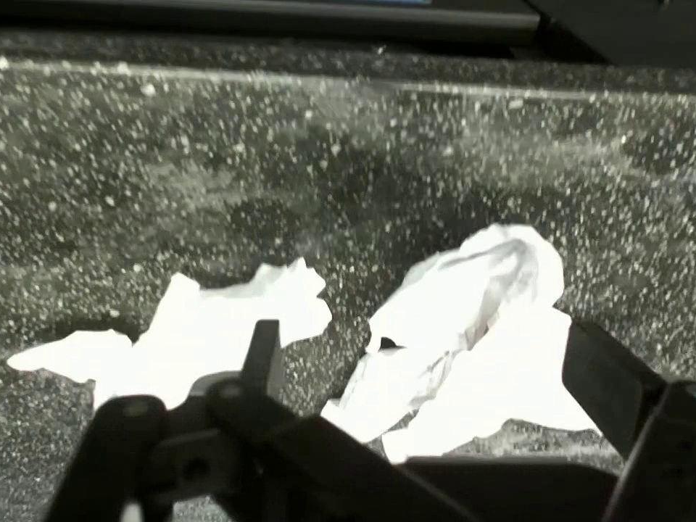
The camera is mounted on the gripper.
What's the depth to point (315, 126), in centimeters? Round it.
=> 22 centimeters
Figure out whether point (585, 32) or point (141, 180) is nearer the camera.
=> point (141, 180)
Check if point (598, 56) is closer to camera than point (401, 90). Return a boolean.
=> false
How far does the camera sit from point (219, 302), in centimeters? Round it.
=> 27 centimeters
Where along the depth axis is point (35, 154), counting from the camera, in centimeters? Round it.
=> 22 centimeters
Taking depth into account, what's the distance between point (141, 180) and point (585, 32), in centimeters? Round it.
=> 29 centimeters
